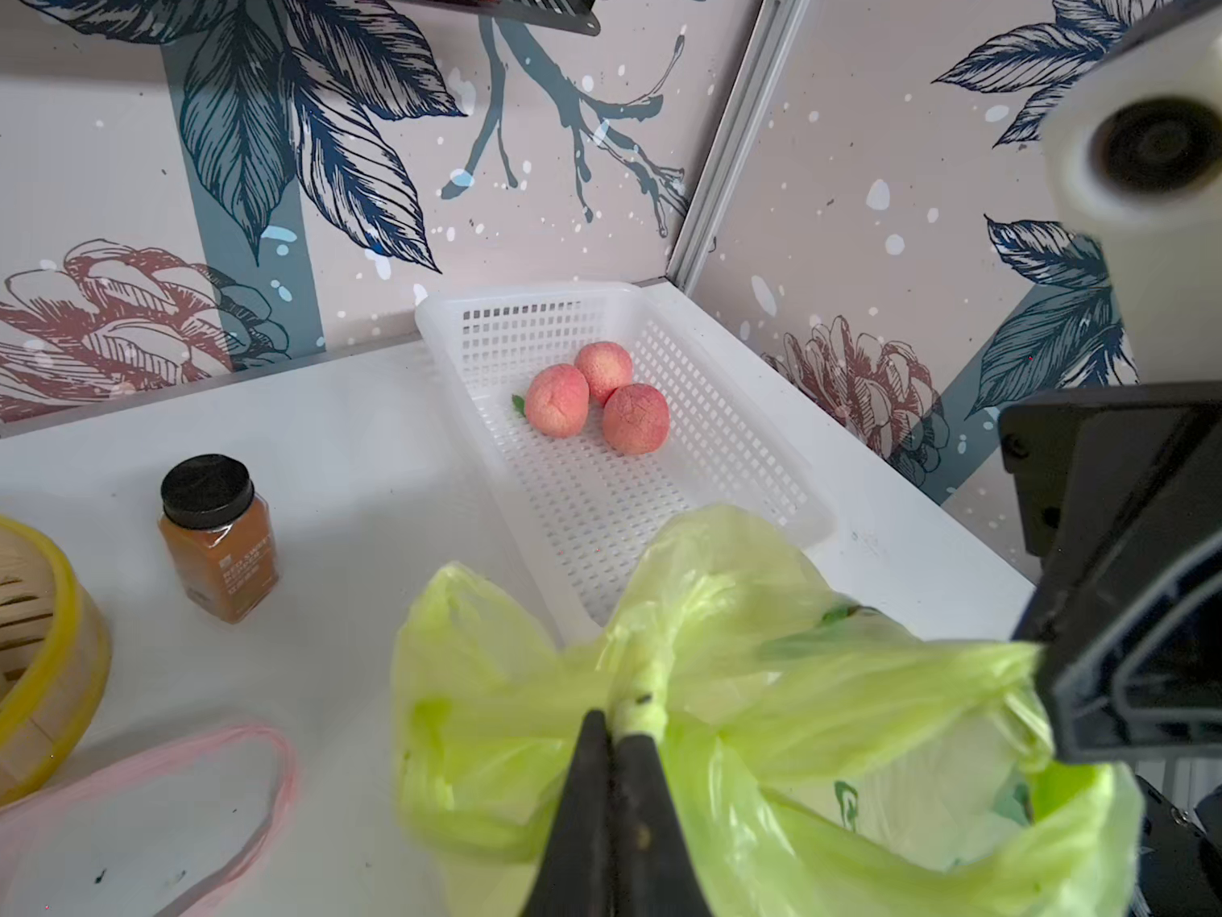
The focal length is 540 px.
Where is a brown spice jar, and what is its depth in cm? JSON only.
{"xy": [217, 529], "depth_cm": 30.6}
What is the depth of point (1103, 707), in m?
0.091
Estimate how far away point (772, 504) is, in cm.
48.8
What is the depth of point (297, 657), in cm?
35.6
